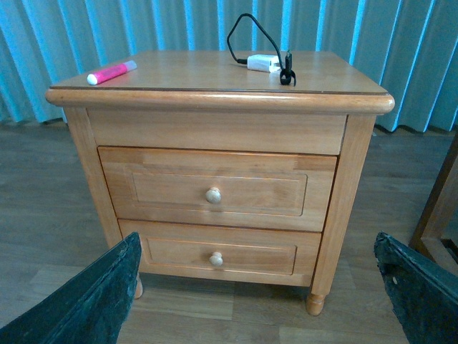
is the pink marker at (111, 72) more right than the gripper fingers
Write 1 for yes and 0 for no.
0
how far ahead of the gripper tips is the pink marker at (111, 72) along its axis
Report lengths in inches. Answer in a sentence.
The forward offset of the pink marker at (111, 72) from the gripper's fingertips along the tool axis is 15.4 inches.
